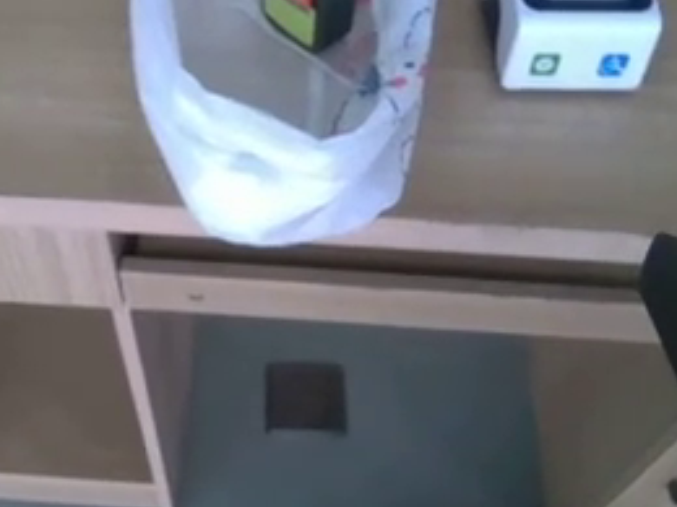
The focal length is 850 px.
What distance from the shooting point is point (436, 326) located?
635mm

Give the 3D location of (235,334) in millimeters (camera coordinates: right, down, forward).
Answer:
(-156, 121, 1257)

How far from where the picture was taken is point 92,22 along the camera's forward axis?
1.915 feet

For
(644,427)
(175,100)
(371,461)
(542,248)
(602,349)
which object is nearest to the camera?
(175,100)

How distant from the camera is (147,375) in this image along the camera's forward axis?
2.457ft

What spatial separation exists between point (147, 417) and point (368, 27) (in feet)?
1.374

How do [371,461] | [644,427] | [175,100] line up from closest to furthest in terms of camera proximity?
[175,100], [644,427], [371,461]

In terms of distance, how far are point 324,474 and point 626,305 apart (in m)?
0.620

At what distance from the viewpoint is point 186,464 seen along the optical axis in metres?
1.117

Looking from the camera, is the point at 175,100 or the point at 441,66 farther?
the point at 441,66

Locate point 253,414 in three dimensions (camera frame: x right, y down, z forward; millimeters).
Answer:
(-121, 224, 1173)

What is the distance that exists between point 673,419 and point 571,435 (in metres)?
0.256

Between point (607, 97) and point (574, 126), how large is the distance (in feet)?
0.126

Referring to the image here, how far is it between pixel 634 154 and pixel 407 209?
15.1 cm

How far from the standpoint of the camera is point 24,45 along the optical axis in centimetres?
56.3

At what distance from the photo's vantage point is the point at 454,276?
0.603m

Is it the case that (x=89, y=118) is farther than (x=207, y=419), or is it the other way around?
(x=207, y=419)

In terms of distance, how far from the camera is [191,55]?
56.7 cm

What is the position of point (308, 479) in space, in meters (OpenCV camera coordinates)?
(-0.044, 0.301, 1.126)

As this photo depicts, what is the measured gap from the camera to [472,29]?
2.019 ft

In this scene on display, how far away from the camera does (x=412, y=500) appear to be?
1.127m

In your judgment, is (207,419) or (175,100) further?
(207,419)

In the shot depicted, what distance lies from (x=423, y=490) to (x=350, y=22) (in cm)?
73.2
